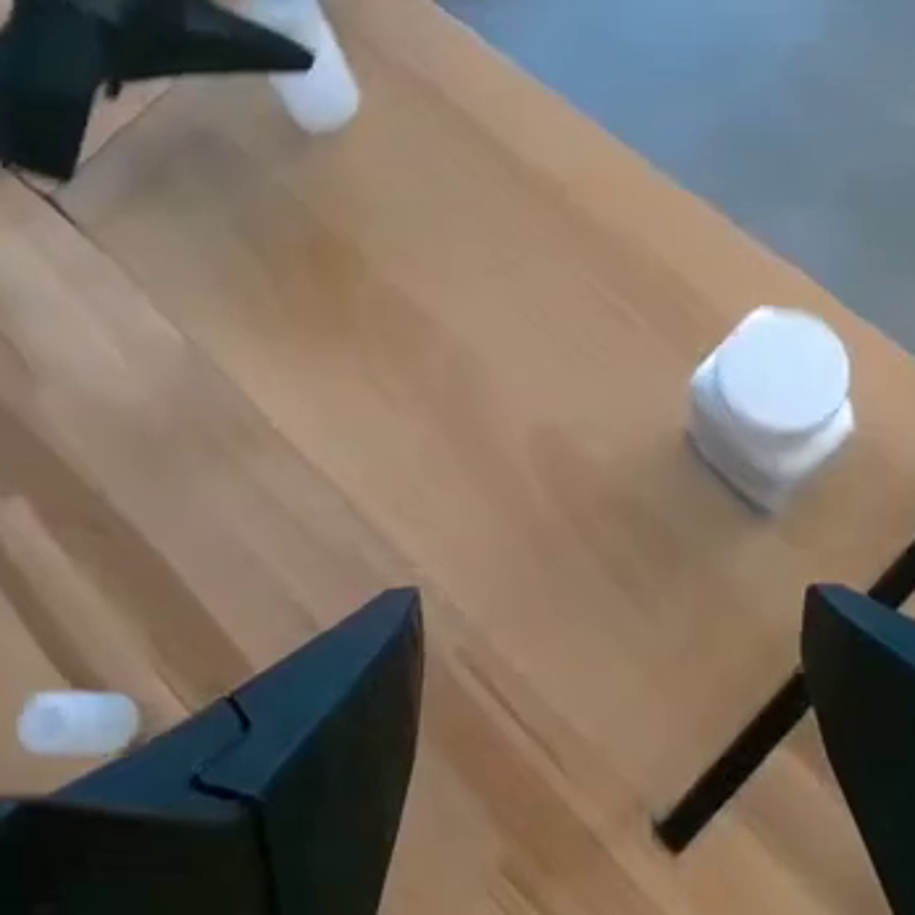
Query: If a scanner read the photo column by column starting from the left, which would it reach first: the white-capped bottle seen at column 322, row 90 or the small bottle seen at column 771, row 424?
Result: the white-capped bottle
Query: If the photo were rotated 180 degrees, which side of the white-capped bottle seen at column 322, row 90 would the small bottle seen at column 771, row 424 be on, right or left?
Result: left
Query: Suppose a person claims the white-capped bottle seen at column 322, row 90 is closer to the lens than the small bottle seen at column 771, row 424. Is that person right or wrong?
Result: wrong
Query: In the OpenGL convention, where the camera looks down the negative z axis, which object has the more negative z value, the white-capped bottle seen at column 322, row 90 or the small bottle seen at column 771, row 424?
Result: the white-capped bottle
